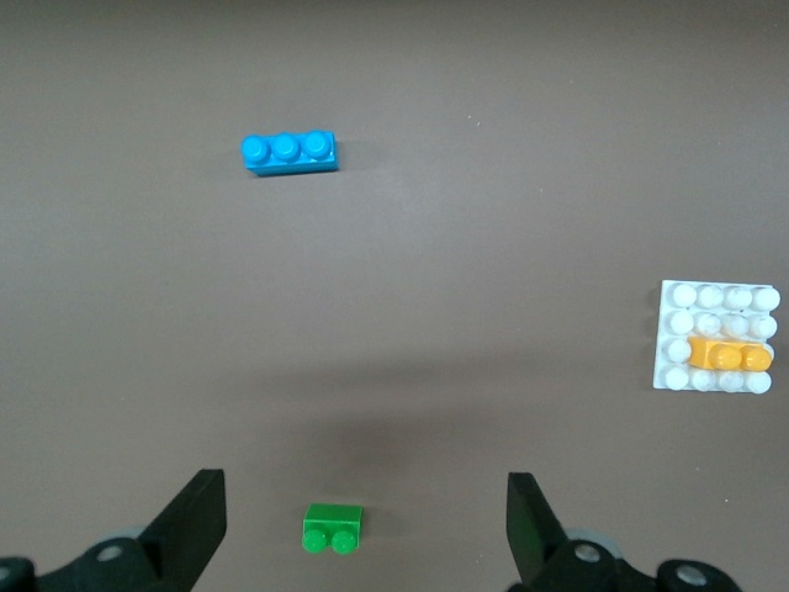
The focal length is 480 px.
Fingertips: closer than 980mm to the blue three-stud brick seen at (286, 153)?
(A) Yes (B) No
(A) Yes
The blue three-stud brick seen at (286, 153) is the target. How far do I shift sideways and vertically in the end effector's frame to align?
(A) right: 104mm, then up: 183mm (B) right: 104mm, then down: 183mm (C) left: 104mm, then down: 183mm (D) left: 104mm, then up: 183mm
(D) left: 104mm, then up: 183mm
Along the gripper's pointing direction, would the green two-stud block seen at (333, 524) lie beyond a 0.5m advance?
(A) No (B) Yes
(A) No
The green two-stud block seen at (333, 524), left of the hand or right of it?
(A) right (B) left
(B) left
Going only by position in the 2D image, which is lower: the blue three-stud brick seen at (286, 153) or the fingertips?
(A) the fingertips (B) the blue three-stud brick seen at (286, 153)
(A) the fingertips
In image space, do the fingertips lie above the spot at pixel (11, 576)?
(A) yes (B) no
(A) yes
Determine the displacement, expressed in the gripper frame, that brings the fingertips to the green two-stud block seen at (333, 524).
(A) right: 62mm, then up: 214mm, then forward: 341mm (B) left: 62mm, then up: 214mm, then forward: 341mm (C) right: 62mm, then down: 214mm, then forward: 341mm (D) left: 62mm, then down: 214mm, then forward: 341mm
(D) left: 62mm, then down: 214mm, then forward: 341mm
